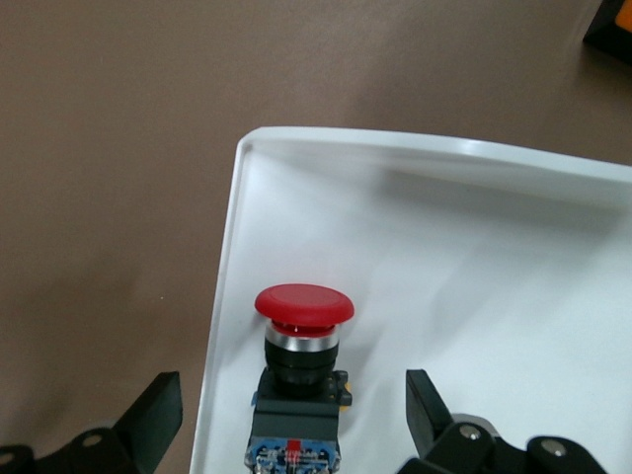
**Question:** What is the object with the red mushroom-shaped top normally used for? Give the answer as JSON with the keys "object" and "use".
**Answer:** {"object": "emergency stop button", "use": "quickly shutting off a machine in an emergency"}

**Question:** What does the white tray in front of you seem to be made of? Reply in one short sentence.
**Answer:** The white tray seems to be made of smooth plastic.

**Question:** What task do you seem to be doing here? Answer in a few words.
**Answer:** Picking up or placing a push button

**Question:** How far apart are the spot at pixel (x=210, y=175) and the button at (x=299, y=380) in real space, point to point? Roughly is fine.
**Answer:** 19 cm

